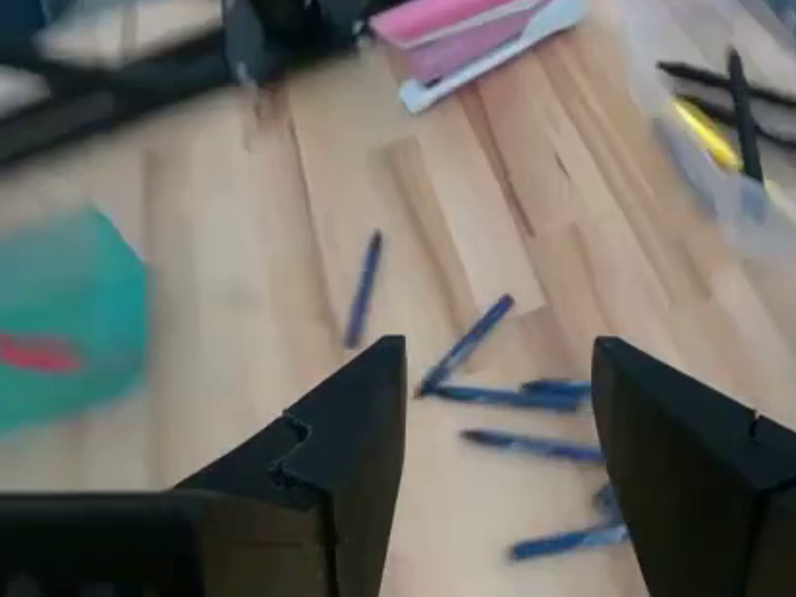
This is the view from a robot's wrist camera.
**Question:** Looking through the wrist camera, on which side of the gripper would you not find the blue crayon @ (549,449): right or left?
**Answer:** left

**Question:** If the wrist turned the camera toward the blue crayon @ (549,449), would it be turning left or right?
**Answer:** right

